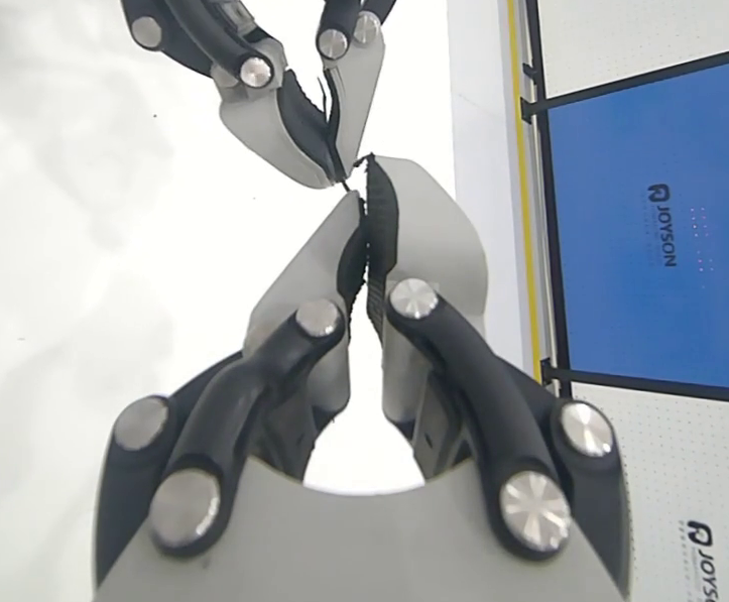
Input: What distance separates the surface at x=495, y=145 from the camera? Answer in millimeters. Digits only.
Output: 2042
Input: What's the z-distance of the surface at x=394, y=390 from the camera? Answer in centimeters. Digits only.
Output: 9.5
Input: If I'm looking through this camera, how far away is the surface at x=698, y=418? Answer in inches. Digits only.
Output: 73.4
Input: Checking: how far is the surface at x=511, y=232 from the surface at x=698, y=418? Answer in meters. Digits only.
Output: 1.008
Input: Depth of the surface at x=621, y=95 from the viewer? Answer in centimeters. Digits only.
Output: 205.4
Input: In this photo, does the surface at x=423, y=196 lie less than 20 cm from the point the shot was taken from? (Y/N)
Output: Y
